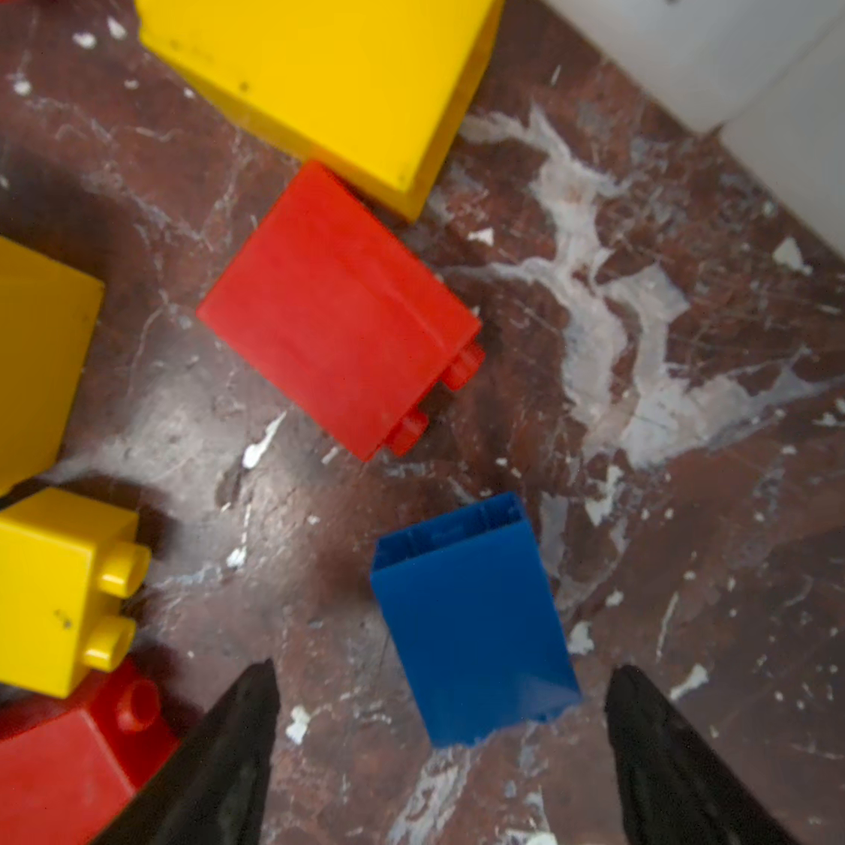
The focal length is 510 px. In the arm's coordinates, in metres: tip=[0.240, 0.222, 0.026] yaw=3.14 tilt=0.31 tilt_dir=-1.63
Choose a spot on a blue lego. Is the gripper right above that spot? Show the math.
Blue lego: at (474, 621)
Where the gripper would land: (441, 672)
Offset right in the picture: about 0.007 m
Offset up in the picture: about 0.010 m
Picture right, in the arm's axes = (cos(yaw), sin(yaw)) = (cos(3.14), sin(3.14)) = (-1.000, 0.002)
Picture up, in the arm's axes = (-sin(yaw), cos(yaw)) = (-0.002, -1.000)
Move = offset right * picture right + offset up * picture up = 0.007 * (-1.000, 0.002) + 0.010 * (-0.002, -1.000) = (-0.007, -0.010) m
Target = tip + move = (0.240, 0.222) + (-0.007, -0.010) = (0.233, 0.212) m
Distance to move = sqrt((-0.007)^2 + (-0.010)^2) = 0.012 m
Lined up (within 0.02 m)? 0.012 < 0.02, so yes
